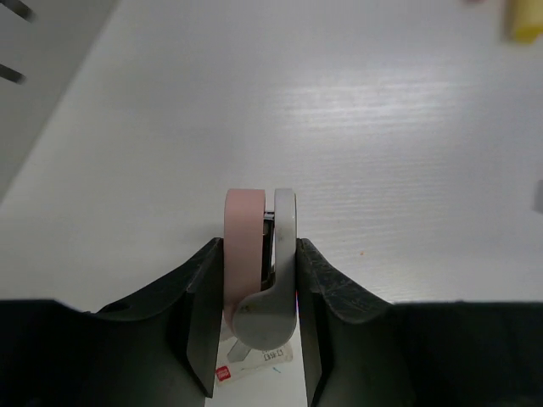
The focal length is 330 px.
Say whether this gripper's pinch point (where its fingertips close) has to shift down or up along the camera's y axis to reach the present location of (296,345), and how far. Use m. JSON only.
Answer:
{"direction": "down", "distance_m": 0.076}

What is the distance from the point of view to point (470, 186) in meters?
0.218

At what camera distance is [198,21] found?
0.687 feet

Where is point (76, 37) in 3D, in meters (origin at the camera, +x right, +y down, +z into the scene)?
(-0.119, -0.103, 0.198)

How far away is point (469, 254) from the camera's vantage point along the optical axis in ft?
0.724

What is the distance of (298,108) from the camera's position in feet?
0.700

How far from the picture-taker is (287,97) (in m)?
0.213

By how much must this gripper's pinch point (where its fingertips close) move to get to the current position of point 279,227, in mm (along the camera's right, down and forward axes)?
(8, -9, -22)

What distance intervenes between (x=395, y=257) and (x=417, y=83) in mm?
114

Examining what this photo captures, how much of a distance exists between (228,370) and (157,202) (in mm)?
117

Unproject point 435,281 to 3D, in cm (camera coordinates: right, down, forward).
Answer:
(10.9, 4.9, 22.2)

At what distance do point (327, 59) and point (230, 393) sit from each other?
23.1 cm

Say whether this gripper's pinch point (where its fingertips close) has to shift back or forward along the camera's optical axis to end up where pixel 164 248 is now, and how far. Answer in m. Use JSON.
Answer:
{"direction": "forward", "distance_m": 0.069}

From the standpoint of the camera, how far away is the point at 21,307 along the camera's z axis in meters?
0.035

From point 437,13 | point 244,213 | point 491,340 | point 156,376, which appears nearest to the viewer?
point 491,340

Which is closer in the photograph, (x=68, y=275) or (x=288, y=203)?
(x=288, y=203)

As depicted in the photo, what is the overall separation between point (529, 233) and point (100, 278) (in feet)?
0.947

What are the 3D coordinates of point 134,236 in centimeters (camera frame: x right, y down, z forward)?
(-9.2, 1.8, 21.8)

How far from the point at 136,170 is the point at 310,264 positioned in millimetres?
155

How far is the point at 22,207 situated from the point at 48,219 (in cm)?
1.9

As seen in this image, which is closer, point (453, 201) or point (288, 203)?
point (288, 203)

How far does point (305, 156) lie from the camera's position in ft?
0.707

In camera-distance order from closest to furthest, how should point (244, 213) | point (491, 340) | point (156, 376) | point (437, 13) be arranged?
point (491, 340) → point (156, 376) → point (244, 213) → point (437, 13)

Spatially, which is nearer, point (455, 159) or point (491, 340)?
point (491, 340)

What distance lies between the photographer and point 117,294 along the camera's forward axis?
0.722ft

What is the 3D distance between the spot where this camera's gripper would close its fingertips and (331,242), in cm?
8.3

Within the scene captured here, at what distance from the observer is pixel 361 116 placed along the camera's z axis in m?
0.214
